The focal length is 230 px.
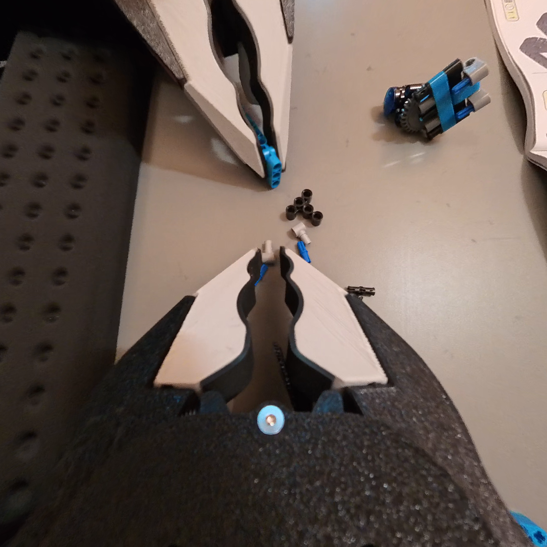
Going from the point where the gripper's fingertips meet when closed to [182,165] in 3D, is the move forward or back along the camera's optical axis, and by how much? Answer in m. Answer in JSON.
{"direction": "forward", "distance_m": 0.023}

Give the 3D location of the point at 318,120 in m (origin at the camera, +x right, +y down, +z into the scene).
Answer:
(0.035, -0.119, 0.178)

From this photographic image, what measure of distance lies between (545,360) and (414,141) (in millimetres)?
160

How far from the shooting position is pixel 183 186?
0.563 feet

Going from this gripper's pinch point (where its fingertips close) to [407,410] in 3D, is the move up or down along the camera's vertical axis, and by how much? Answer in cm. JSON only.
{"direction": "down", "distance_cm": 4.9}

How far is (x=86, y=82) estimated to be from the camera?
16.8 cm

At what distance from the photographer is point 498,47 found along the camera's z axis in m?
0.182

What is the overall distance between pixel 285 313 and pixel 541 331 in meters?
0.150

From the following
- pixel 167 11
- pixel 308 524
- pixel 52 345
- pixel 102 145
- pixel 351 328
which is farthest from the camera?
pixel 102 145

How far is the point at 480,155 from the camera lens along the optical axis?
163 mm

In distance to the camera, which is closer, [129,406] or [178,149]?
[129,406]

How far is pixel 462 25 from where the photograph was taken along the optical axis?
19.1 centimetres

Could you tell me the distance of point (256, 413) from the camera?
5.4cm

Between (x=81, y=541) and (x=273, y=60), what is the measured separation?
7.37 inches

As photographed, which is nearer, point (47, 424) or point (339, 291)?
point (339, 291)

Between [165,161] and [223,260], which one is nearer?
[223,260]

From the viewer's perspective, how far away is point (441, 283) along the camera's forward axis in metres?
0.145

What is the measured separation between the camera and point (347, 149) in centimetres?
17.1

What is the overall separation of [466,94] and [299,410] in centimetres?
21.5

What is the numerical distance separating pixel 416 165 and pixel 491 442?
0.173 m

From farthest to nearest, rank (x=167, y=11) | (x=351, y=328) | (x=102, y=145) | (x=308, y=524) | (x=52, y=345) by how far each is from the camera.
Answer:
(x=102, y=145) → (x=52, y=345) → (x=167, y=11) → (x=351, y=328) → (x=308, y=524)

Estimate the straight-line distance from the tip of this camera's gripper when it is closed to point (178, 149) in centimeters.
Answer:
11.3

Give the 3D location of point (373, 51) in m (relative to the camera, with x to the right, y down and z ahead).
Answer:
(0.083, -0.184, 0.190)

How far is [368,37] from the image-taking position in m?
0.194

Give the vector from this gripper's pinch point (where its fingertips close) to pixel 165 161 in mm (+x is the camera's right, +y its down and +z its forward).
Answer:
(-82, -71, 25)

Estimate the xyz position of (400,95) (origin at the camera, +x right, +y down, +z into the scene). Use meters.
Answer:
(0.089, -0.124, 0.160)

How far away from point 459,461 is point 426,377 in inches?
0.76
